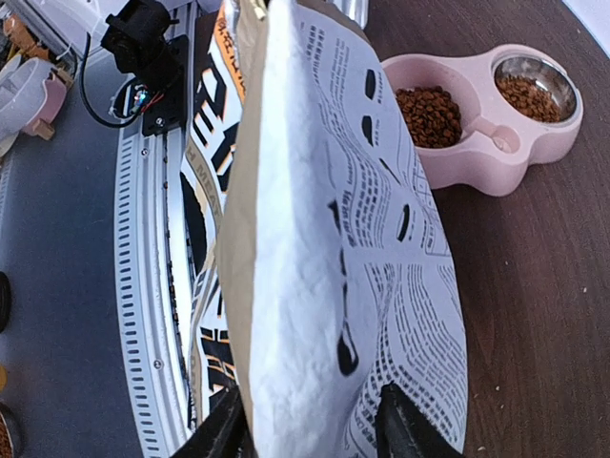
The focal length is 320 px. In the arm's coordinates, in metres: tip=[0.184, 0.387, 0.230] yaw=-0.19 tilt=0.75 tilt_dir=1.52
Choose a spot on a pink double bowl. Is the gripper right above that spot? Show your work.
Pink double bowl: pixel (500, 142)
Going straight down, the gripper lands at: (315, 400)
Offset right in the image ~ 0.176 m
Offset up in the image ~ 0.194 m
Image right, in the arm's axes = (cos(yaw), sin(yaw)) = (cos(-0.19), sin(-0.19)) = (0.982, -0.189)
Image up, in the arm's axes = (-sin(yaw), cos(yaw)) = (0.189, 0.982)
Move = offset right * image right + offset up * image up = 0.176 * (0.982, -0.189) + 0.194 * (0.189, 0.982) = (0.209, 0.157) m
New position = tip + move = (0.184, 0.387) + (0.209, 0.157) = (0.393, 0.544) m
Length of the move = sqrt(0.209**2 + 0.157**2) = 0.261 m
Lined up (within 0.02 m)? 0.261 >= 0.02, so no
